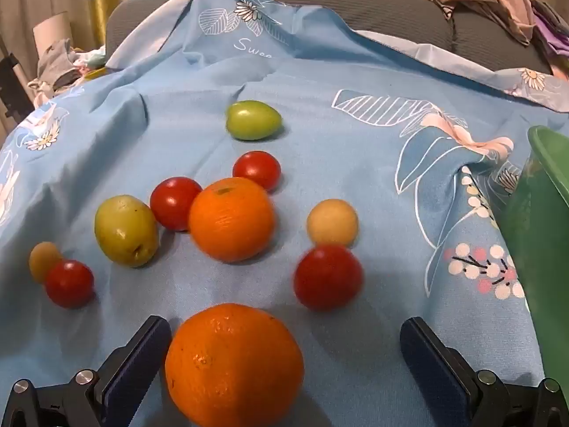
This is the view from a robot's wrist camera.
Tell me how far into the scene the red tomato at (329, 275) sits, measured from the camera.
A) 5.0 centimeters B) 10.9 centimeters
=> B
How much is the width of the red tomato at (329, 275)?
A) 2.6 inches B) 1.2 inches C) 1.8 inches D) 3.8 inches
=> B
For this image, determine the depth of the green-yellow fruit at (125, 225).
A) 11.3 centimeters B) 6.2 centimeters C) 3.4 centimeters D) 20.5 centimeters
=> A
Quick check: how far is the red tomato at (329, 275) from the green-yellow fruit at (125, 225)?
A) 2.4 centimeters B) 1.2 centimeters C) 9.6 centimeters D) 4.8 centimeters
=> C
